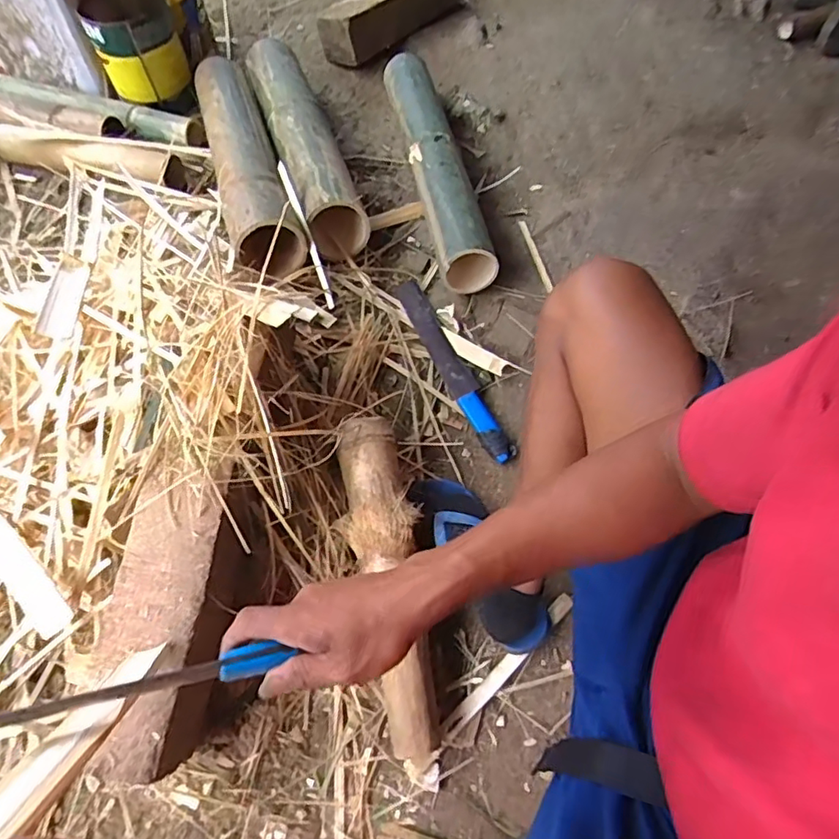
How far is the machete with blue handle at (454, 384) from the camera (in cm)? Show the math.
Edges: (401, 283), (508, 462)
Physical span ≈ 34.8 cm
Span in pixels = √((508 - 401)² + (462 - 283)²) = 209 px
Focal length ≈ 560 px
Distance from the camera = focal length × physical span / span in pixels = 560 × 34.8 / 209 = 93.2 cm
